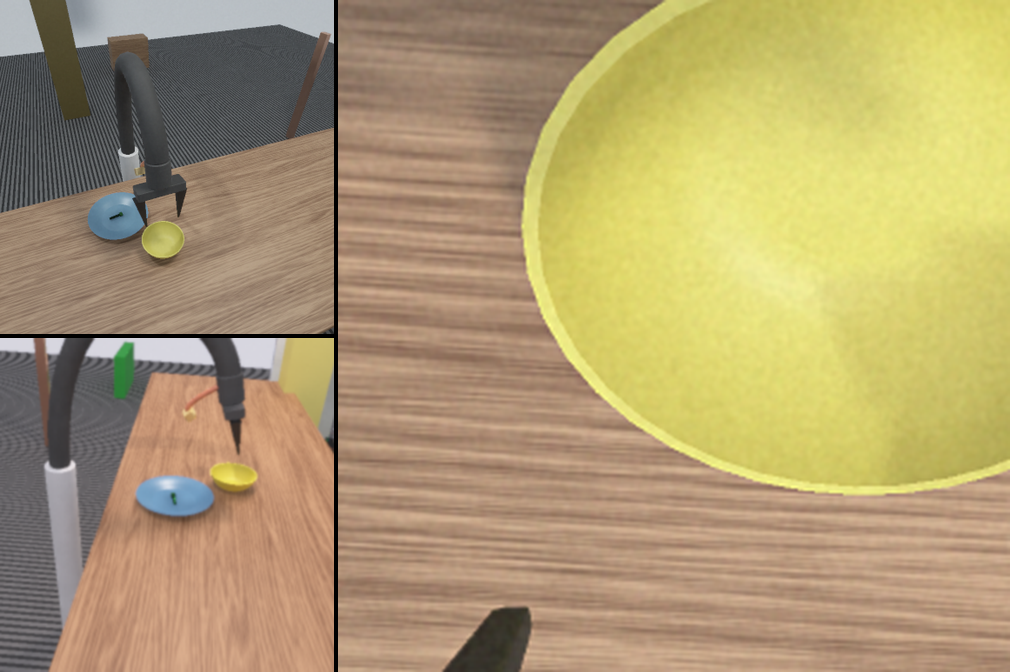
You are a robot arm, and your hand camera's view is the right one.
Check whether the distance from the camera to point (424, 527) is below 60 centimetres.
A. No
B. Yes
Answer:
B
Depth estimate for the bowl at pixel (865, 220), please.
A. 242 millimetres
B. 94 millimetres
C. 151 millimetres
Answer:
A
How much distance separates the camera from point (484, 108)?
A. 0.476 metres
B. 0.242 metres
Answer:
B
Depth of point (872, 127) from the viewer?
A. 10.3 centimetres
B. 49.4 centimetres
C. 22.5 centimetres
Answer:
C
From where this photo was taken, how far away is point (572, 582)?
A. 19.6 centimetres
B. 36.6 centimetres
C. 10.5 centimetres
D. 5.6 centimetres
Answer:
B
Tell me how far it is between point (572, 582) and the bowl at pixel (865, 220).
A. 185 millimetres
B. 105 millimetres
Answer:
A
